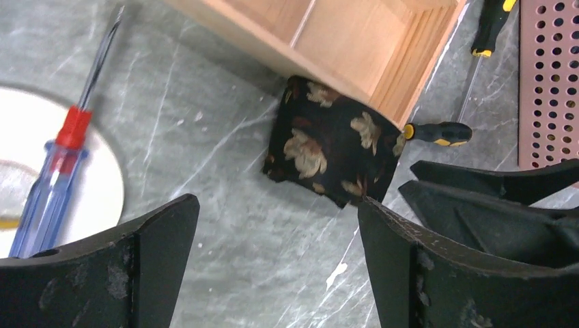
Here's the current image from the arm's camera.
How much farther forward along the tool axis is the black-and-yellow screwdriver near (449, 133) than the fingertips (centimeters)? Still 13.5 cm.
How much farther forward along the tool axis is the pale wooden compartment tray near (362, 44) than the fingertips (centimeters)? Still 15.8 cm.
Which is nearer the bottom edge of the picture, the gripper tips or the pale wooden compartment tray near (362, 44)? The gripper tips are nearer the bottom of the picture than the pale wooden compartment tray near (362, 44).
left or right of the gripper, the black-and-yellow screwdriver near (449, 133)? From what I can see, right.
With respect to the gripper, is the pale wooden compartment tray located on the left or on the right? Hmm, right.
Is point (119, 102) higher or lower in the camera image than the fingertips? Point (119, 102) is higher in the camera image.
